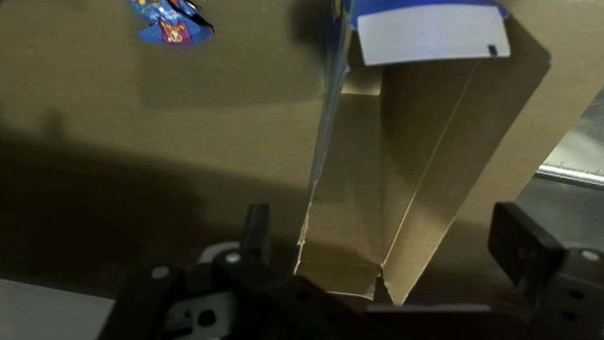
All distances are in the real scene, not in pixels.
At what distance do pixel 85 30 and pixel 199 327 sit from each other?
399 mm

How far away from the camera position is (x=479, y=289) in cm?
62.6

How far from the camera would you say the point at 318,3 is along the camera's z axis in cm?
36.8

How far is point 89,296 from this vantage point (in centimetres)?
58.5

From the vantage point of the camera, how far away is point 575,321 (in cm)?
8.2

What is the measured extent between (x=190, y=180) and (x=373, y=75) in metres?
0.282

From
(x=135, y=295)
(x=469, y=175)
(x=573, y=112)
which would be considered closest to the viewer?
(x=135, y=295)

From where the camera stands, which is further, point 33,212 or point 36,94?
point 33,212

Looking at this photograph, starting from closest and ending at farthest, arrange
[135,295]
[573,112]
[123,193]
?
[135,295]
[573,112]
[123,193]

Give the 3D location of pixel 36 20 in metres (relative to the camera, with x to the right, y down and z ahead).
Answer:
(-0.264, -0.149, 0.413)

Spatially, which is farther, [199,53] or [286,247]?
[286,247]

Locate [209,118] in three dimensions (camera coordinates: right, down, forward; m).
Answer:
(-0.106, -0.060, 0.473)

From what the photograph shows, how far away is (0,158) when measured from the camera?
1.832 ft

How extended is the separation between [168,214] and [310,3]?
0.374 meters

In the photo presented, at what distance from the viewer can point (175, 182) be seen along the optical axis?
55.3 cm

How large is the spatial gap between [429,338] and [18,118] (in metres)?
0.573

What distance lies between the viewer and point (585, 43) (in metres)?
0.357

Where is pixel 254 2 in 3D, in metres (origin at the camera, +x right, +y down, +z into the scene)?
(-0.043, -0.152, 0.374)

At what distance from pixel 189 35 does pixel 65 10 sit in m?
0.128

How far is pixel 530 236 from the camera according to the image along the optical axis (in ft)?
0.434

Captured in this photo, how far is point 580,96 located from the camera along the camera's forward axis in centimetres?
38.8

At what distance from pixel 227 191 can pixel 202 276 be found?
1.459ft

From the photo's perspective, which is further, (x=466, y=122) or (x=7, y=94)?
(x=7, y=94)
